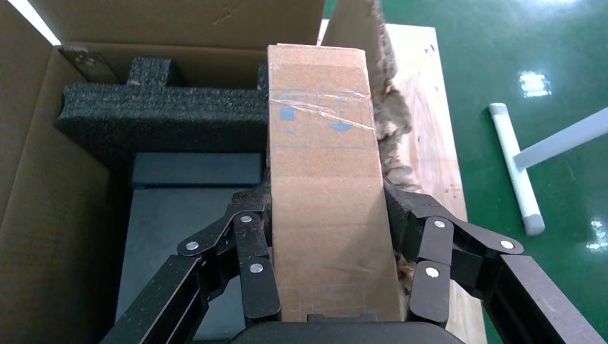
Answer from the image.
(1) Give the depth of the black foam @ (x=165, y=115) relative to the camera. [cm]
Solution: 31.4cm
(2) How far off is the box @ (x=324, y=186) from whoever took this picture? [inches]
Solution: 5.6in
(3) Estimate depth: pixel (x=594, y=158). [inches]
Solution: 45.9in
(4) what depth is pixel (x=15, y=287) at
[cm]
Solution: 26.5cm
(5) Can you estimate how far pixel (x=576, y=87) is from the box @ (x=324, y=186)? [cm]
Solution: 160.9cm
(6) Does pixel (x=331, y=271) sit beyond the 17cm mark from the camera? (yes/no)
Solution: no
